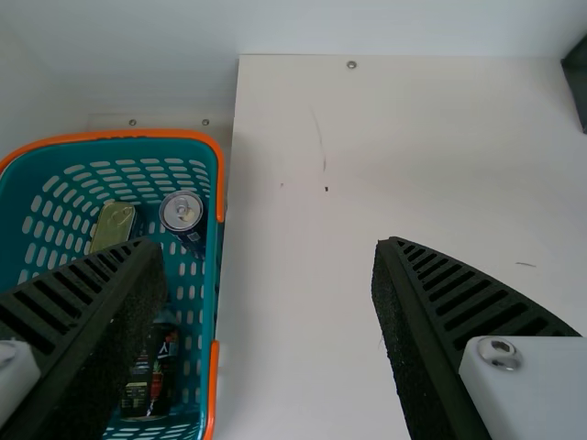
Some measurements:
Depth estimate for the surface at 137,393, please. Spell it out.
Forty-four centimetres.

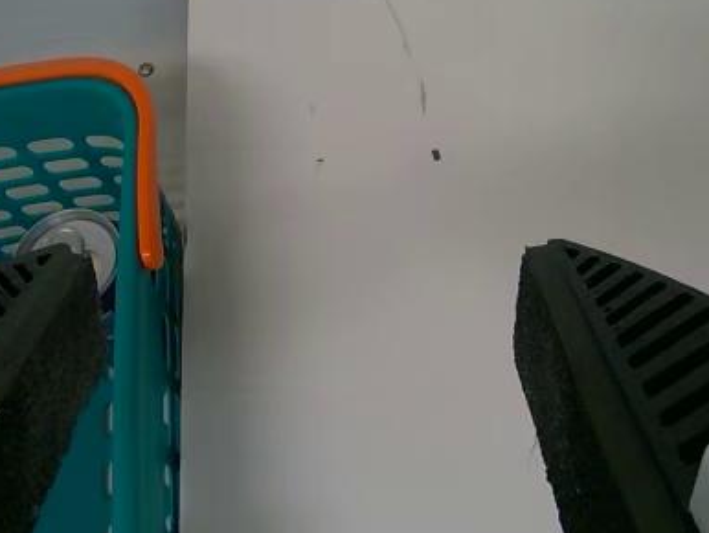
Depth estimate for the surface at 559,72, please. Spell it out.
Thirty-six centimetres.

